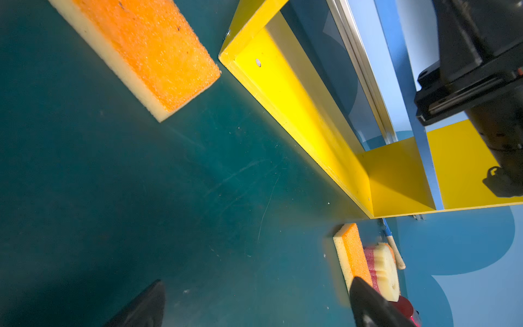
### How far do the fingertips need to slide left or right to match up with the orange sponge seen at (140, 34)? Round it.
left 7 cm

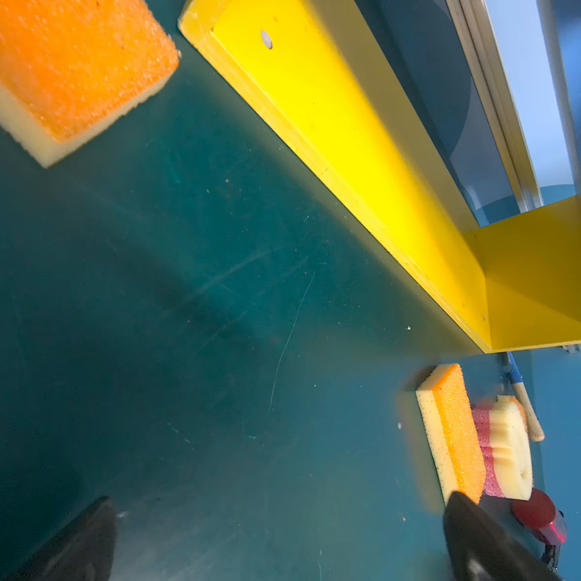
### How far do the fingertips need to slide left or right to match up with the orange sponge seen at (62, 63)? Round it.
left 7 cm

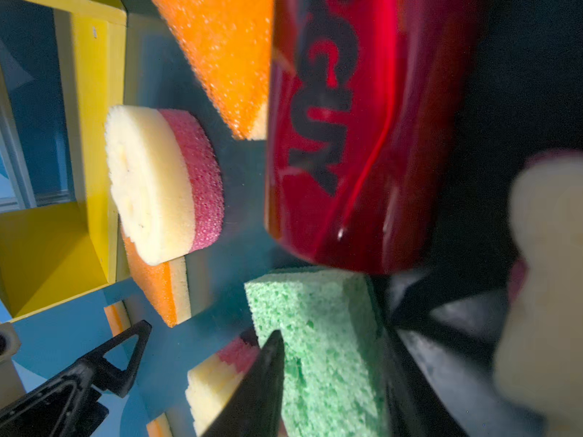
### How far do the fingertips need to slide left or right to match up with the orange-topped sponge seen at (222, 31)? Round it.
left 4 cm

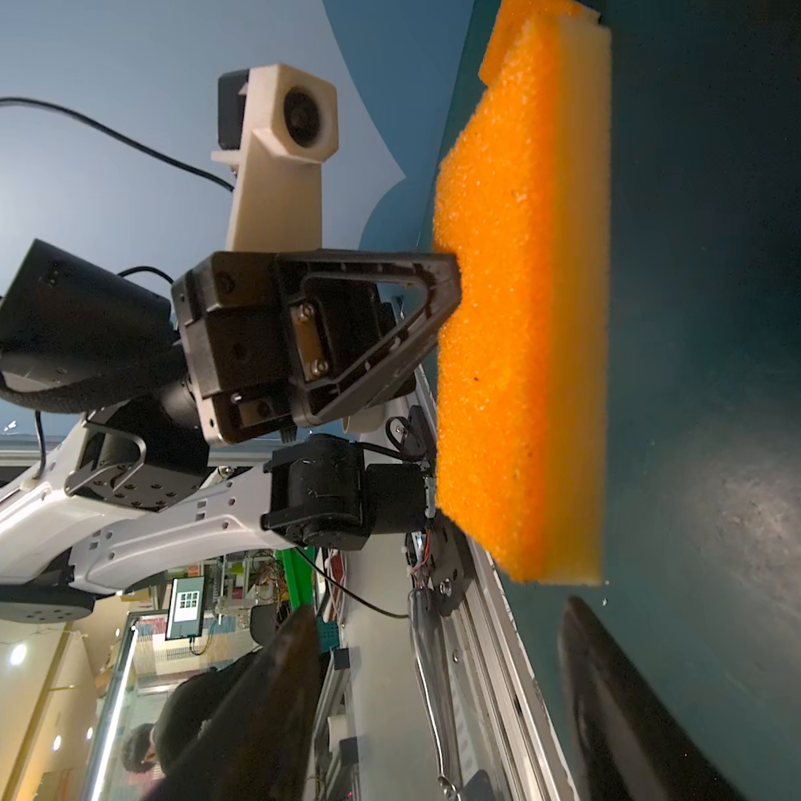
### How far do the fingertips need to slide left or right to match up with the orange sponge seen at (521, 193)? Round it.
right 2 cm

